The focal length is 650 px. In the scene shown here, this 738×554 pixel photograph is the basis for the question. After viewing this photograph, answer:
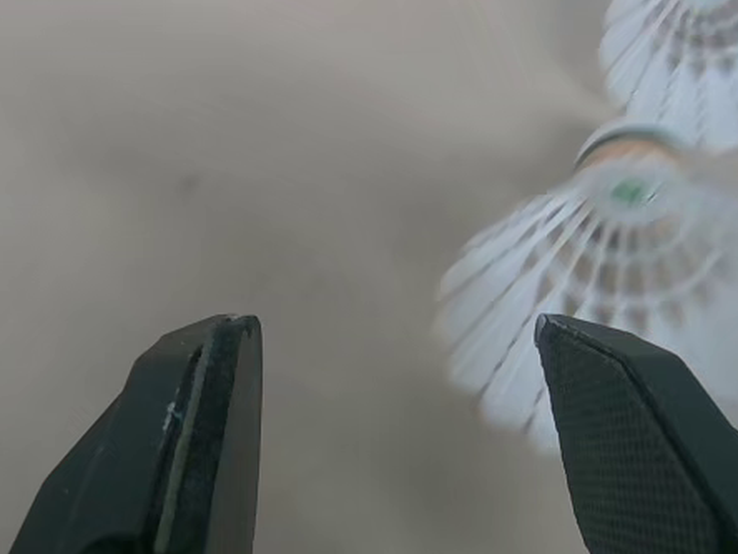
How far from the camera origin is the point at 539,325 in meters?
0.11

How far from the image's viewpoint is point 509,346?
129mm

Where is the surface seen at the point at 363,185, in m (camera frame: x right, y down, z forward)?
(-0.002, -0.021, 0.152)

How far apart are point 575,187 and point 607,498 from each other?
9.6 centimetres

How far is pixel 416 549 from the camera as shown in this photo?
88mm

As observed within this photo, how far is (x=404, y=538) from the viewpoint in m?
0.09

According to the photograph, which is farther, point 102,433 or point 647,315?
point 647,315

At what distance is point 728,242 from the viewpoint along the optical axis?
157 mm

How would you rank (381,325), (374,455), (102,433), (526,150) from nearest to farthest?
(102,433)
(374,455)
(381,325)
(526,150)

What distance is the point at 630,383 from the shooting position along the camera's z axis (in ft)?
0.24

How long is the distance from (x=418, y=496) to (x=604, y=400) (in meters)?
0.03

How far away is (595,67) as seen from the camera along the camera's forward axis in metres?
0.19

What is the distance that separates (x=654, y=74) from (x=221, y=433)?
158 mm

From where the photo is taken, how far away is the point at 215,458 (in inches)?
2.51

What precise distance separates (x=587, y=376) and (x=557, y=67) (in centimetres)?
12.5

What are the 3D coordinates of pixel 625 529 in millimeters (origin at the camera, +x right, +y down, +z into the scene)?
(29, 29, 75)

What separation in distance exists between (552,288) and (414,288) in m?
0.04

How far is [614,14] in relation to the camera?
0.614 feet

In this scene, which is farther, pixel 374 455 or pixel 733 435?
pixel 374 455

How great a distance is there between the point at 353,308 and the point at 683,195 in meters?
0.09

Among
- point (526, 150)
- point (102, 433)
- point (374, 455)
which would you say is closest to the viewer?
point (102, 433)

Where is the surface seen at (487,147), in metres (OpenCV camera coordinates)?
(0.029, -0.032, 0.163)
